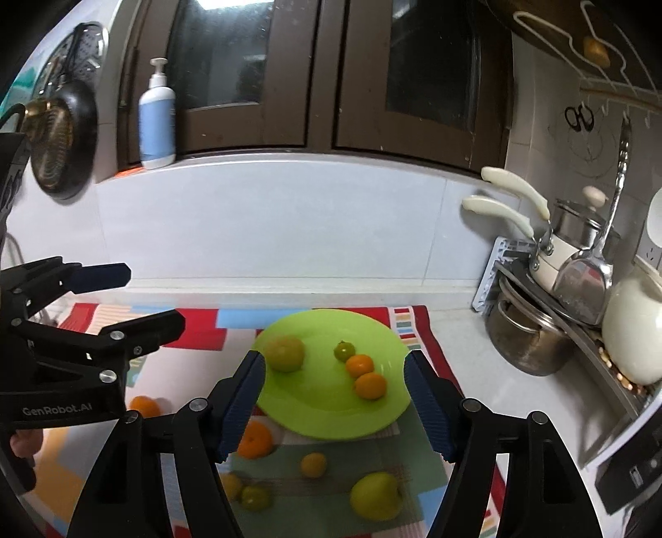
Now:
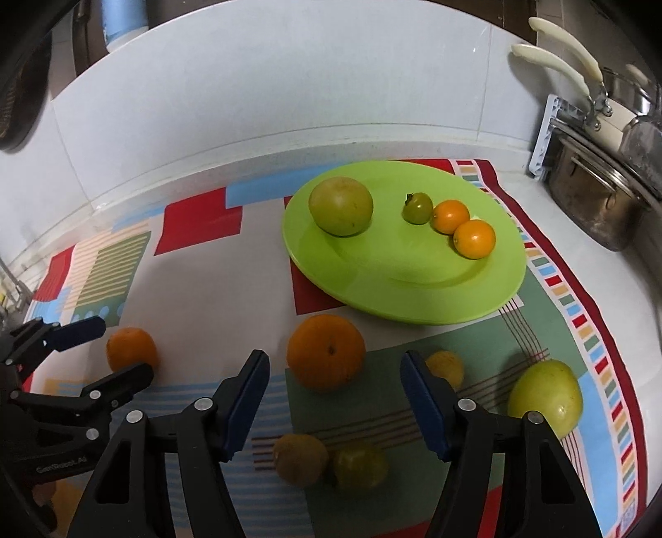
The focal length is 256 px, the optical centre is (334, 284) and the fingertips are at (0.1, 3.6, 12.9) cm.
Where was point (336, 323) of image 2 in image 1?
[258, 426]
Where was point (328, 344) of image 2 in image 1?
[250, 436]
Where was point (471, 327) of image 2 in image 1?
[350, 443]
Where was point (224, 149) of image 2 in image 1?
[220, 280]
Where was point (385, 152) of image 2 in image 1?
[336, 301]
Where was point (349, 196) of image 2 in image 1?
[288, 350]
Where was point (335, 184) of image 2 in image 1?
[280, 342]
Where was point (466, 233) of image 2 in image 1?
[362, 382]
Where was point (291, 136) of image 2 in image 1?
[268, 281]
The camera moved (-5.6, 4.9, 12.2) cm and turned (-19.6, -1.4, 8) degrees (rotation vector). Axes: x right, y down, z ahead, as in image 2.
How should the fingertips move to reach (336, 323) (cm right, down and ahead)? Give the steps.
Same point in image 1: (258, 426)
Lens distortion: too large to triangulate
Depth ≈ 12.9 cm
Right of the camera = (x − centre x) × depth ÷ focal length = (336 − 334) × 12.9 ÷ 256 = 0.1 cm
Down from the camera = (y − centre y) × depth ÷ focal length = (323 − 284) × 12.9 ÷ 256 = 2.0 cm
Offset = (right, down, depth) − fingertips = (0.1, 2.0, 12.9) − (0.1, 3.6, 12.9) = (0.0, -1.6, 0.0) cm
Would the fingertips close on that exact spot? maybe
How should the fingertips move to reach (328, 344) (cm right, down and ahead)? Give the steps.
Same point in image 1: (250, 436)
Lens distortion: too large to triangulate
Depth ≈ 12.1 cm
Right of the camera = (x − centre x) × depth ÷ focal length = (328 − 334) × 12.1 ÷ 256 = -0.3 cm
Down from the camera = (y − centre y) × depth ÷ focal length = (344 − 284) × 12.1 ÷ 256 = 2.8 cm
Offset = (right, down, depth) − fingertips = (-0.3, 2.8, 12.1) − (0.1, 3.6, 12.9) = (-0.4, -0.8, -0.8) cm
Would the fingertips close on that exact spot? yes
